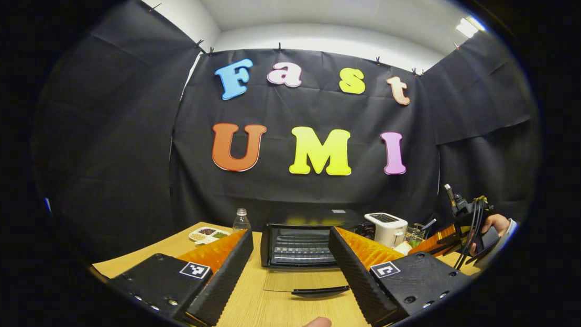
Which one is farther, camera-wise: point (379, 263) or point (240, 180)? -> point (240, 180)
Range to point (204, 164)? Round it. -> 85 centimeters
Let me know the depth of point (296, 186). Round it. -> 87 centimeters
Can you tell how far point (339, 197) is from the camera? Round it. -> 85 centimeters
please estimate depth for point (196, 101)
Round it. -> 86 centimeters
Measure the straight-line distance from point (196, 101) to point (204, 164). Round it. -> 45 centimeters
What's the distance between point (240, 180) and point (339, 197)? Round it. -> 54 centimeters
Length of the straight line joining point (264, 150) and point (379, 263)? Round it. -> 85 centimeters
